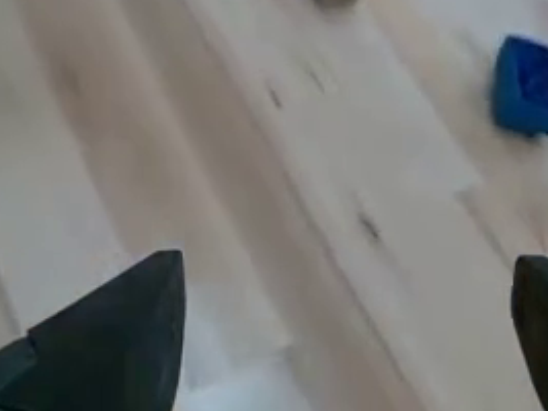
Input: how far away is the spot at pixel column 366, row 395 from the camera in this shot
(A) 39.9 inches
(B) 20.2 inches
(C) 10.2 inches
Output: (C)
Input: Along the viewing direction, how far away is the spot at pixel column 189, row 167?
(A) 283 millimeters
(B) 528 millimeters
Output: (A)
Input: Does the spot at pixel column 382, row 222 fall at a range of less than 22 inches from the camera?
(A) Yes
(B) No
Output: (A)
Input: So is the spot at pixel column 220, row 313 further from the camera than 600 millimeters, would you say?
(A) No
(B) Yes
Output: (A)
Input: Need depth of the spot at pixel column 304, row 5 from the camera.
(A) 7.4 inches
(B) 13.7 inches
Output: (B)
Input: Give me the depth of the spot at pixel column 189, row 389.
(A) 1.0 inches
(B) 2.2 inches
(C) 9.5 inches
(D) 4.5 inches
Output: (C)
